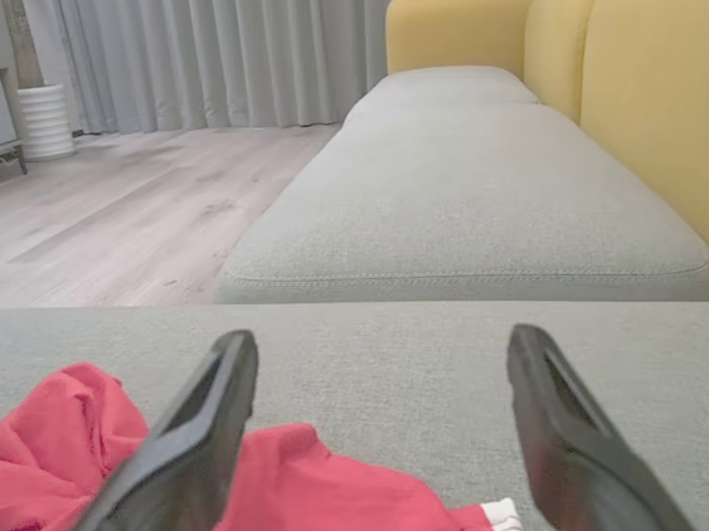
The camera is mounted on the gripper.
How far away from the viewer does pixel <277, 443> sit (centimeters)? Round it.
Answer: Its depth is about 27 cm.
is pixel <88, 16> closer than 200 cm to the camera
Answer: Nope
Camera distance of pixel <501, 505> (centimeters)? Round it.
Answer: The camera is 25 cm from pixel <501, 505>.
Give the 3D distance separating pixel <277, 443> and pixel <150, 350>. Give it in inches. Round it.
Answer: I get 7 in.
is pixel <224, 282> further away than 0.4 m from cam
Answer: Yep
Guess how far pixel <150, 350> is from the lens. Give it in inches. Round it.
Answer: Pixel <150, 350> sits about 17 in away.
